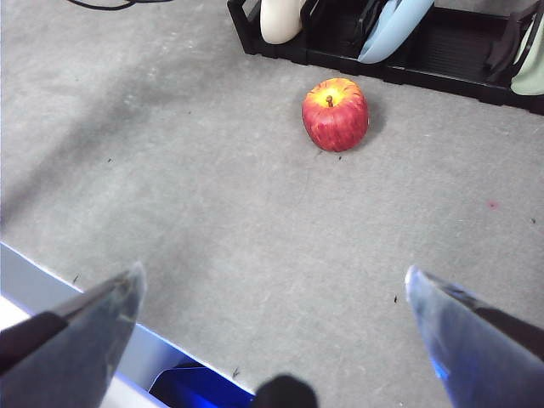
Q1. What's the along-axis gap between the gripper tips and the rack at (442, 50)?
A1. 37.7 centimetres from the fingertips.

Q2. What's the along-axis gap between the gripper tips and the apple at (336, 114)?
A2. 27.3 centimetres from the fingertips.

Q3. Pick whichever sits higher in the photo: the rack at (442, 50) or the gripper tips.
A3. In the photo, the rack at (442, 50) appears higher than the gripper tips.

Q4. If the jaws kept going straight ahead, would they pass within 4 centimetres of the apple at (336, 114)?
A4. No

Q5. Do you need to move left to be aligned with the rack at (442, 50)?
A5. No

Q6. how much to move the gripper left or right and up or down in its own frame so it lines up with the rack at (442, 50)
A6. The gripper should go 19.6 centimetres right and 7.5 centimetres up.

